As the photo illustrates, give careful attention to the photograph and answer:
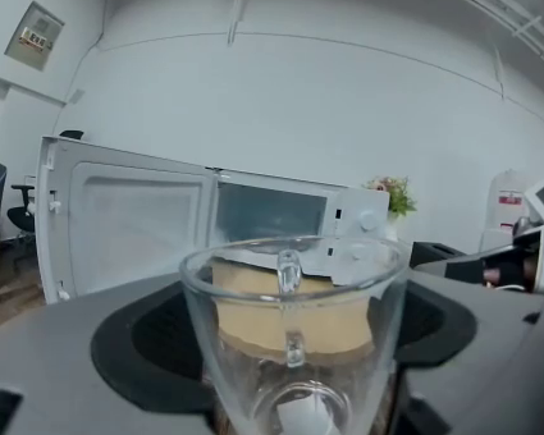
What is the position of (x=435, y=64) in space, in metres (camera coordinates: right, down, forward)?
(1.384, -1.231, 0.951)

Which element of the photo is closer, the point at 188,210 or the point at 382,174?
the point at 188,210

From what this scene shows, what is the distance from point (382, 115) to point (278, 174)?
0.876 metres

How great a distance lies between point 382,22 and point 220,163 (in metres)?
1.834

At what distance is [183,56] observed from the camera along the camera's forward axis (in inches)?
47.91

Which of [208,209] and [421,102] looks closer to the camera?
[208,209]

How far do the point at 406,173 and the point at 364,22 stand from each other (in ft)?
4.411

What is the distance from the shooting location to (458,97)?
975 millimetres

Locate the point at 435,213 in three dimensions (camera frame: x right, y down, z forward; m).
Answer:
(1.228, 0.022, 1.180)

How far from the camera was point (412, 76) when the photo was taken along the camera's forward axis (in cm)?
101.3

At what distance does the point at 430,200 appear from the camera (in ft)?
3.840

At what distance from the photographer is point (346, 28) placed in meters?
1.013

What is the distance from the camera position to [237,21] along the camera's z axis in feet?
3.645

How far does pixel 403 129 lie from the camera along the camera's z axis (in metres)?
1.111

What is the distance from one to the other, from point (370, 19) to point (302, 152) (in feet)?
4.520

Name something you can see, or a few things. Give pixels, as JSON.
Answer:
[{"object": "clear glass cup", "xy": [295, 352]}, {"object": "white microwave", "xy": [307, 219]}]

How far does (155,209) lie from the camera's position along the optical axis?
0.333m
